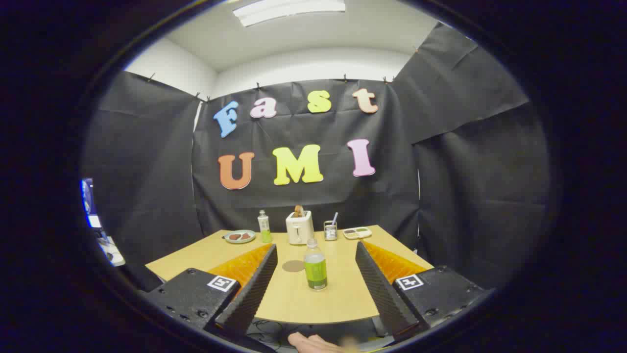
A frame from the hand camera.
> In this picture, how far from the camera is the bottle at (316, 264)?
34.5 centimetres.
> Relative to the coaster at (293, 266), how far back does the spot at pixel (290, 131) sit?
57.2 centimetres.
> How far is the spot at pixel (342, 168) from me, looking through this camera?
107.7 centimetres.
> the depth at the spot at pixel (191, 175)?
97.6 centimetres.
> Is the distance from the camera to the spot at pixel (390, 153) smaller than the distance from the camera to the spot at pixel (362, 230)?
No.
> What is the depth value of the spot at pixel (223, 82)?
114.5 centimetres.
